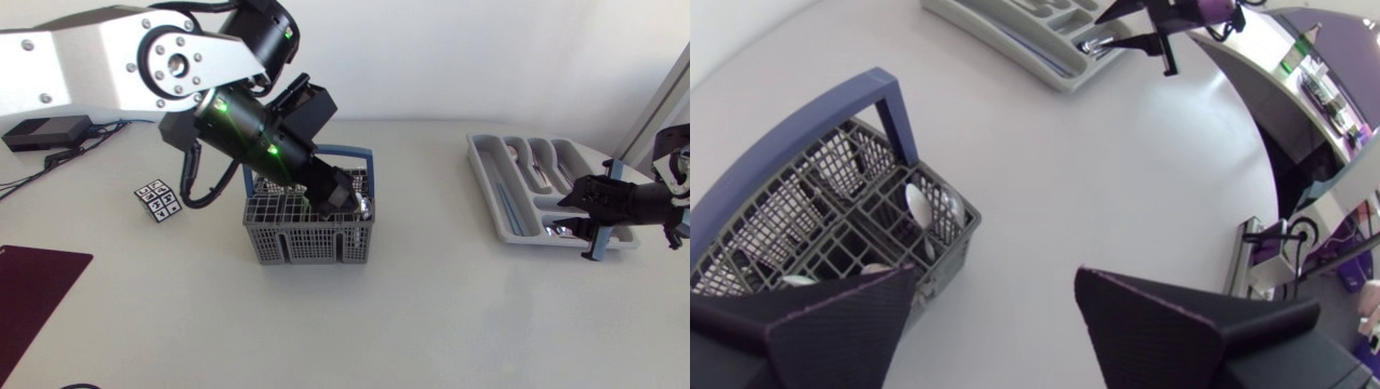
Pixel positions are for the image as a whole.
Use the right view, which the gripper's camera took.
What distance is the spoon @ (919,208) from the camera at?
=> 19.3 centimetres.
Find the depth of the basket @ (826,204).
=> 18.9 centimetres.
I want to know how far the point at (1234,148) is from the camera.
=> 54.2 centimetres.
Am I right that the point at (1187,198) is closer to the camera than the point at (1233,144), or not? Write 1 for yes and 0 for no.
=> 1
